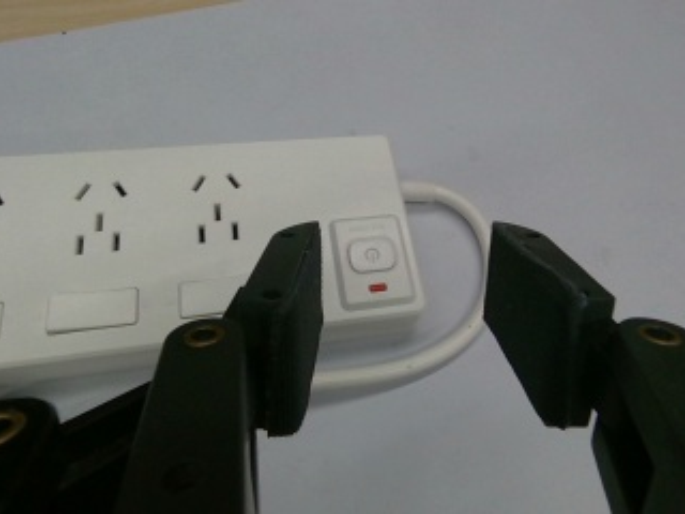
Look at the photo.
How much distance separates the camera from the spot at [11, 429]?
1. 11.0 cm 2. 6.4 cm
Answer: 2
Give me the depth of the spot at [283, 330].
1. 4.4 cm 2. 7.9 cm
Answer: 2
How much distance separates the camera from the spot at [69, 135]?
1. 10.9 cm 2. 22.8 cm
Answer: 2
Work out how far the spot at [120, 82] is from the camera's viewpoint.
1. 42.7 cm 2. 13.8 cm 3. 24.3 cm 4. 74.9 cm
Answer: 3
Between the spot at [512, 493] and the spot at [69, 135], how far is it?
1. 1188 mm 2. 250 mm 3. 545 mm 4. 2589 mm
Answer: 2
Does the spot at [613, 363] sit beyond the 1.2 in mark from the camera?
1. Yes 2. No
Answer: 1
